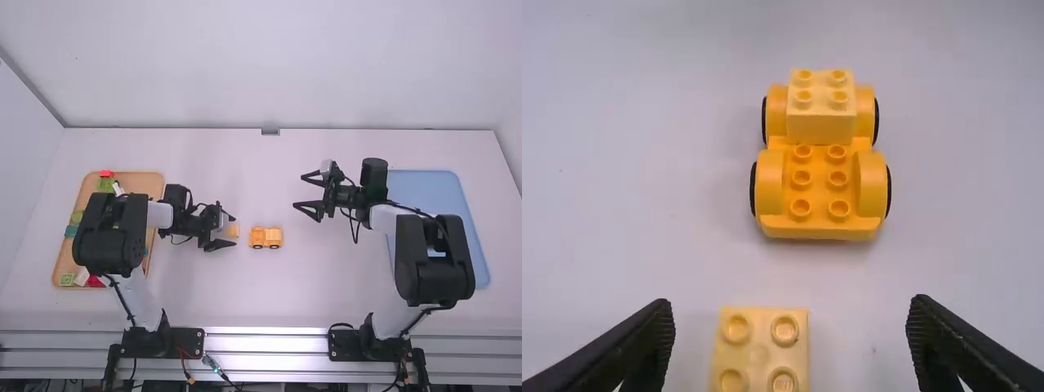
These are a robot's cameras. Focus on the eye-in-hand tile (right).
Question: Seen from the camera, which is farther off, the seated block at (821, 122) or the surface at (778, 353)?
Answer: The seated block at (821, 122)

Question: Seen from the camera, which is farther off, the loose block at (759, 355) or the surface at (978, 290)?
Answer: The surface at (978, 290)

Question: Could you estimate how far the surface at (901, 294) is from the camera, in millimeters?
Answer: 135 mm

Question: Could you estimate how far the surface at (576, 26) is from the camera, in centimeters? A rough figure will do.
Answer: 28 cm

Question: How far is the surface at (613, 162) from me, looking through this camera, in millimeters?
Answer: 182 mm

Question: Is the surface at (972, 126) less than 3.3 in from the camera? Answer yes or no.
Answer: No

